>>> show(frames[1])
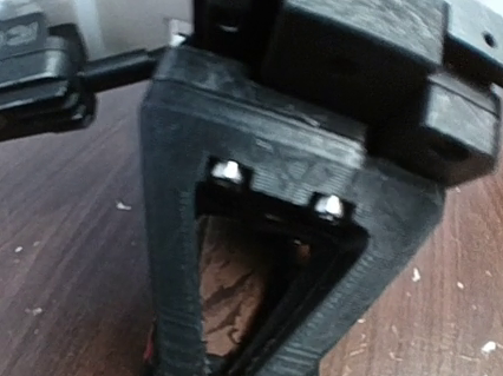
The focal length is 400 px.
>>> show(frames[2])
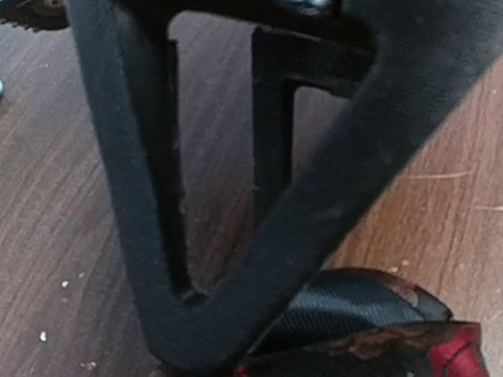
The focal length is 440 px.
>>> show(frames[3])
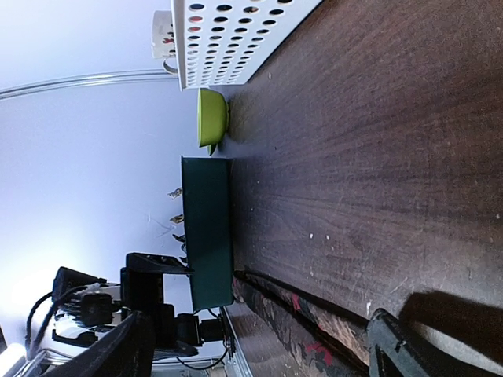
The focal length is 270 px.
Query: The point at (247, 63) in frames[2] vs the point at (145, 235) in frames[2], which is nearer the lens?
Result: The point at (145, 235) in frames[2].
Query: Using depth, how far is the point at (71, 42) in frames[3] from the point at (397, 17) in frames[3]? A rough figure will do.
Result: 32 inches.
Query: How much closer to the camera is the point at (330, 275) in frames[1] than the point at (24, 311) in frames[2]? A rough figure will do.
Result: 3 inches.
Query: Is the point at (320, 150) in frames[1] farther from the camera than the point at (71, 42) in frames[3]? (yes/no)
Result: No.
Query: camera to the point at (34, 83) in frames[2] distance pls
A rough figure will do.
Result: 10 inches.
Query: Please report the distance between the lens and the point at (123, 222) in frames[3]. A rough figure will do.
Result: 31 inches.
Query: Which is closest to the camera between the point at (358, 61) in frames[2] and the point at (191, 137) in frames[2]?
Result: The point at (358, 61) in frames[2].
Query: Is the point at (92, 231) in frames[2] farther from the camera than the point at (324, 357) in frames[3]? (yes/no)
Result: Yes.
